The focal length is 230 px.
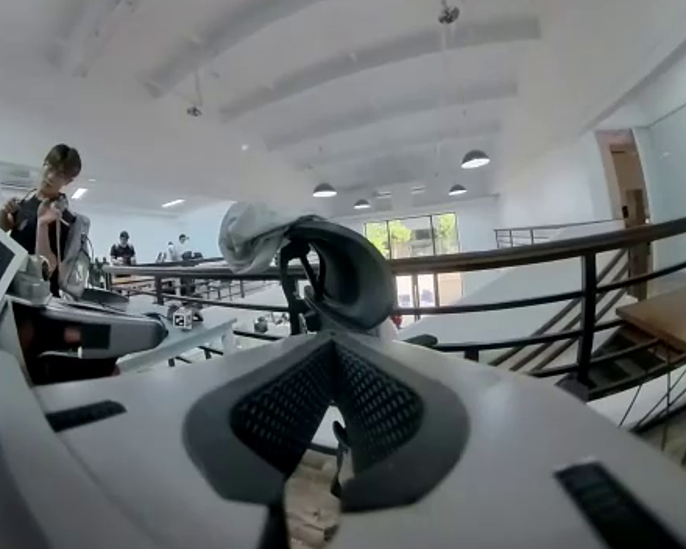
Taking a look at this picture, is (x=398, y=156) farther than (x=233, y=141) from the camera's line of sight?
Yes

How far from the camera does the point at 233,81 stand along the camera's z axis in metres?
2.727

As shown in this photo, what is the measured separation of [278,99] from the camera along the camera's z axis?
3.280 m

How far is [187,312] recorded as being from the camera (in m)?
1.073

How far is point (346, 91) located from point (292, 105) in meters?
1.071

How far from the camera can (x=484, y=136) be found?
173.91 inches

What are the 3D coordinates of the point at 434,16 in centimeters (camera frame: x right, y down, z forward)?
(121.8, -310.7, 175.8)

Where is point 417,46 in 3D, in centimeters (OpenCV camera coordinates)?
(113.3, -318.6, 233.1)

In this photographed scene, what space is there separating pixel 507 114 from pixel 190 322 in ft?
19.553

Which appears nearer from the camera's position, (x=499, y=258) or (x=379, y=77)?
(x=499, y=258)

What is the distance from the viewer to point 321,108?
379.4 cm

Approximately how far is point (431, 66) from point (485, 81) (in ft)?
3.676

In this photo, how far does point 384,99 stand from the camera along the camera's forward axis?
140.27 inches

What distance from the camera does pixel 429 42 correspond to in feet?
7.390

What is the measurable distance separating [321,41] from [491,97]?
3.341 m

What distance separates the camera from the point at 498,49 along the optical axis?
212.1 cm

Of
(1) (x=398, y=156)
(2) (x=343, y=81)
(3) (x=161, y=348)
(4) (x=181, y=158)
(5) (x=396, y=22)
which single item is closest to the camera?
(3) (x=161, y=348)
